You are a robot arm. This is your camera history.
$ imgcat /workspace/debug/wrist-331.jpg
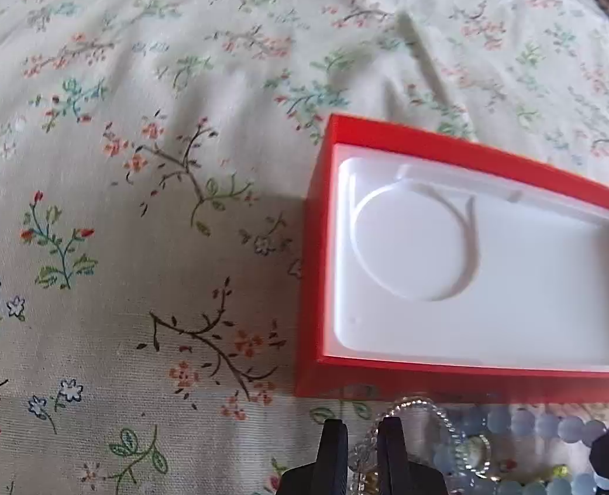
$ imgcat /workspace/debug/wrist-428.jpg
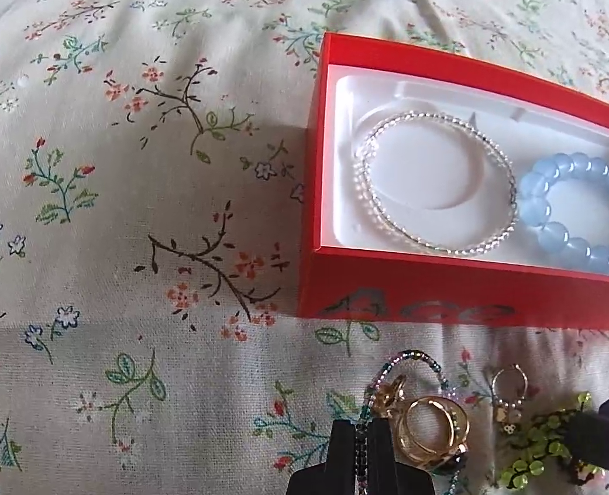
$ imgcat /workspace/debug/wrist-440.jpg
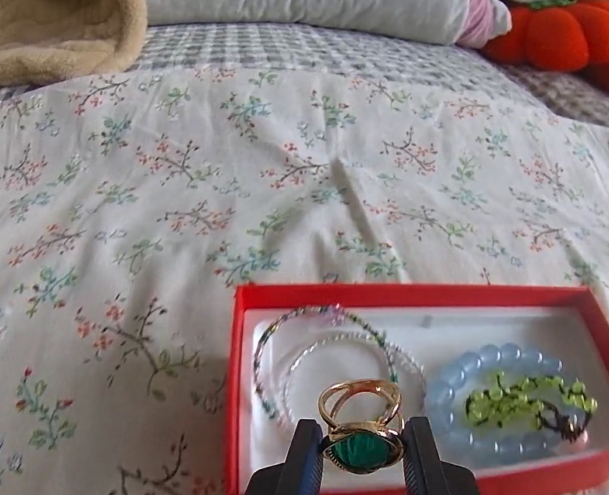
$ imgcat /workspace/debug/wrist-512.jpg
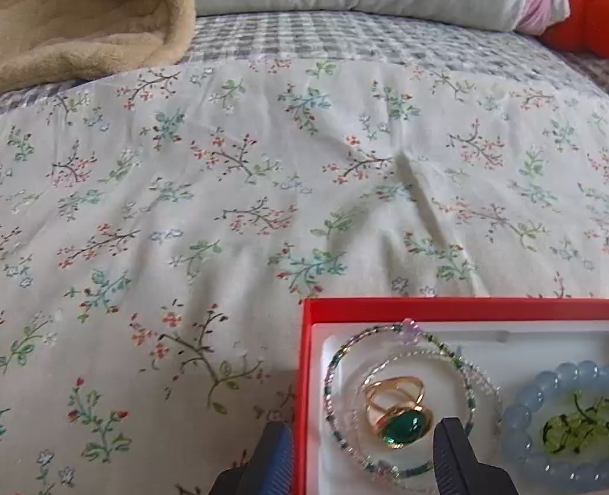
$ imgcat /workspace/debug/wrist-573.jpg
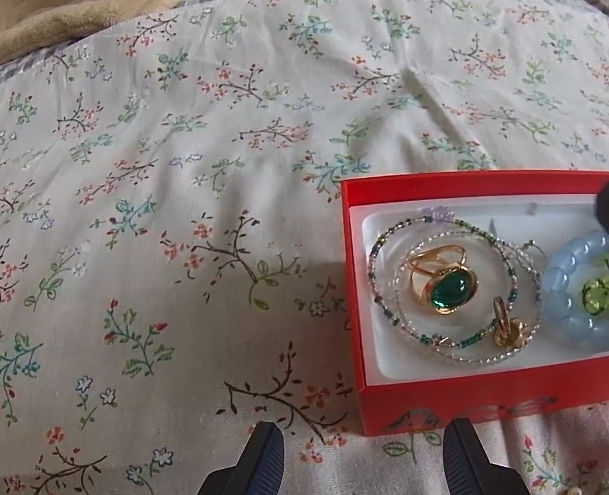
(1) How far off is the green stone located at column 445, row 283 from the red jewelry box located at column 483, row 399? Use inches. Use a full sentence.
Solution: The 3D distance between the red jewelry box located at column 483, row 399 and the green stone located at column 445, row 283 comes to 1.7 inches.
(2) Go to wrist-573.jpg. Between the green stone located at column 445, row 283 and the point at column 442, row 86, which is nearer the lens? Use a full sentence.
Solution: The nearer to the camera, of the point at column 442, row 86 and the green stone located at column 445, row 283, is the green stone located at column 445, row 283.
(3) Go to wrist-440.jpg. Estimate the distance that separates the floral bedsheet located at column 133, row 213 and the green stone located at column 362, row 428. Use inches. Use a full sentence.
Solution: distance from the floral bedsheet located at column 133, row 213 to the green stone located at column 362, row 428 is roughly 10.6 inches
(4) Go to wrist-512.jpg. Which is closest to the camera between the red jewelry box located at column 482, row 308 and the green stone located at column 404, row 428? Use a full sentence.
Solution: Of the red jewelry box located at column 482, row 308 and the green stone located at column 404, row 428, the shallower in depth is the green stone.
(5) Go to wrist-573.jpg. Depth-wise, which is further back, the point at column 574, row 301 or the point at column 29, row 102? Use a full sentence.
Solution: When the point at column 574, row 301 and the point at column 29, row 102 are compared by camera distance, the farther is the point at column 29, row 102.
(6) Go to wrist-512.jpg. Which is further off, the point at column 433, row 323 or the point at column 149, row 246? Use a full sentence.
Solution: Of the two, the point at column 433, row 323 and the point at column 149, row 246, the farther is the point at column 149, row 246.
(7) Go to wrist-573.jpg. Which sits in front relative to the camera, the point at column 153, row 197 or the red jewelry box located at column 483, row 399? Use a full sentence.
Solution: Of the point at column 153, row 197 and the red jewelry box located at column 483, row 399, the camera is closer to the red jewelry box located at column 483, row 399.
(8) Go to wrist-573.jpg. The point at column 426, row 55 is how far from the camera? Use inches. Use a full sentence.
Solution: Seen from the camera, the point at column 426, row 55 lies at a depth of 14.3 inches.
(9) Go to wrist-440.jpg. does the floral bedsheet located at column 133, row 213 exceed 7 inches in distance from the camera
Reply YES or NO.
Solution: YES.
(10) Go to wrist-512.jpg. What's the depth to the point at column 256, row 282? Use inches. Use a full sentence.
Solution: From where the picture was taken, the point at column 256, row 282 is about 9.7 inches away.
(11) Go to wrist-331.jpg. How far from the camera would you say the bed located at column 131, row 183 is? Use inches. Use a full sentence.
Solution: The range from the camera to the bed located at column 131, row 183 is 7.2 inches.
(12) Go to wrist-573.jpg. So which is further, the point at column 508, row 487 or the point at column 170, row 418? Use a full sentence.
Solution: Checking the point at column 508, row 487 against the point at column 170, row 418, the farther from the camera turns out to be the point at column 170, row 418.
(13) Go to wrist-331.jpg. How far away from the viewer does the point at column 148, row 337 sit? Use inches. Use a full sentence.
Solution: Relative to the camera, the point at column 148, row 337 sits at a depth of 6.0 inches.
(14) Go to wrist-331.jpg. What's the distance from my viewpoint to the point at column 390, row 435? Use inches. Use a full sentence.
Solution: Along the camera's viewing axis, the point at column 390, row 435 is 4.0 inches out.
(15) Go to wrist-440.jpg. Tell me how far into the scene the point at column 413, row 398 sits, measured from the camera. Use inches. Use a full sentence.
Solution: Looking through the camera, the point at column 413, row 398 is about 6.5 inches away.
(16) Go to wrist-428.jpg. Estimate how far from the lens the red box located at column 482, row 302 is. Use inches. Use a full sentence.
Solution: The photo places the red box located at column 482, row 302 at a depth of 5.4 inches.
